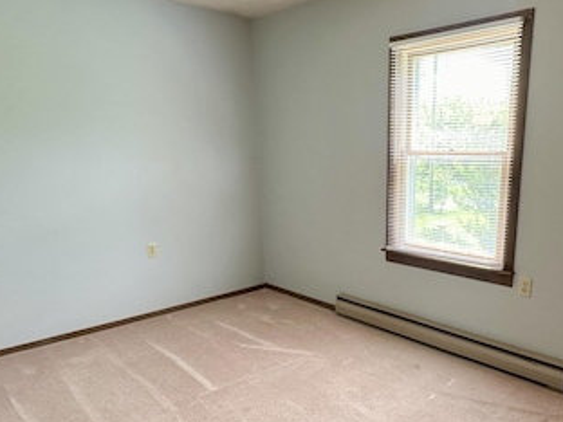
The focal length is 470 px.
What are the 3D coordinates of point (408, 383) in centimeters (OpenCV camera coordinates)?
(73, 99, 250)

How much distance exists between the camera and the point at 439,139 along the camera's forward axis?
291 centimetres

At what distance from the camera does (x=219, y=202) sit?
4238 millimetres

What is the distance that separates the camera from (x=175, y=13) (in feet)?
12.7

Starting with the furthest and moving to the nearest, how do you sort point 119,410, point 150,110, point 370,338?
point 150,110
point 370,338
point 119,410

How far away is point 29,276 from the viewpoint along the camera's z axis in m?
3.43

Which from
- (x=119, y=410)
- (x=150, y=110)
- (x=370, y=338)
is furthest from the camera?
(x=150, y=110)

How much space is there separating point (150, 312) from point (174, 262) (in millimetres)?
439

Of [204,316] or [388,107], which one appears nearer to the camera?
[388,107]

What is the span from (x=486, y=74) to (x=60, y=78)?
270cm

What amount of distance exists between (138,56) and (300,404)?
271cm

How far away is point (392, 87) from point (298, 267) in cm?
176

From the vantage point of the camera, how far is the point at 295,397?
8.07ft

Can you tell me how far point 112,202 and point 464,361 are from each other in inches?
107

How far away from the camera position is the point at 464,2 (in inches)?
105

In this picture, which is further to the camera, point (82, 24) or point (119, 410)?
point (82, 24)

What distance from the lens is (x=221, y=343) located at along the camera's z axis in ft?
10.7

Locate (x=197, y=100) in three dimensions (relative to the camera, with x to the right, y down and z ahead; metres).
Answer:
(-0.61, -0.86, 4.03)

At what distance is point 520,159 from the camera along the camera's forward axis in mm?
2406

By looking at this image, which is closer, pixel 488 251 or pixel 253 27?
pixel 488 251

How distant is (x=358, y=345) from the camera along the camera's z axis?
306 cm

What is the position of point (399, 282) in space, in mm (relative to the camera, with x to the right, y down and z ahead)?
(863, 518, 3220)

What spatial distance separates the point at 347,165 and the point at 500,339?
1.67 meters
